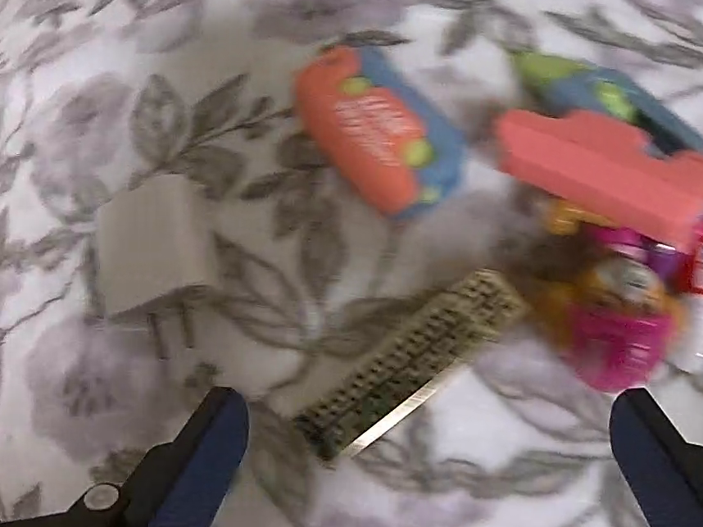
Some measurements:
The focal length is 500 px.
<question>Suppose the magenta toy gets flicked horizontally so it leaves the picture as soon as possible. Does it go right or left?</question>
<answer>right</answer>
<question>Making a two-panel strip of the white plug adapter and the flat keypad-like strip arranged as they are in the photo, which panel goes on the left, the white plug adapter or the flat keypad-like strip?</question>
<answer>the white plug adapter</answer>
<question>Hit the white plug adapter from its left side, as seen in the image: would it move toward the picture's middle?</question>
<answer>yes</answer>
<question>If a person looks straight into the lens, is the flat keypad-like strip on their left side relative to the magenta toy?</question>
<answer>no</answer>
